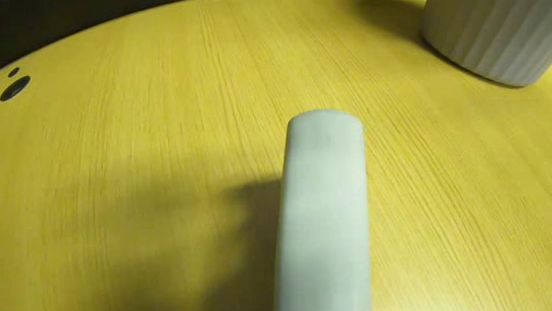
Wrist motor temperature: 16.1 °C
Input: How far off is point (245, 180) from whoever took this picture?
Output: about 20.6 cm
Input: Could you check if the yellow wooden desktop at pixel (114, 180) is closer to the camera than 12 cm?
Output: no
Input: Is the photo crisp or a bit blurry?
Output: A bit blurry.
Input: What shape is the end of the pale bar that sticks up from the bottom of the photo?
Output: The end of the bar is gently rounded.
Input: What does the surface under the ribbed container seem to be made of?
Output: It seems to be wood, or a laminate with a wood-grain look.
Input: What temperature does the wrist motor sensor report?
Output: The wrist motor sensor reports 16.1 °C.
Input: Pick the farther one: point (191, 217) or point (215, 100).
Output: point (215, 100)
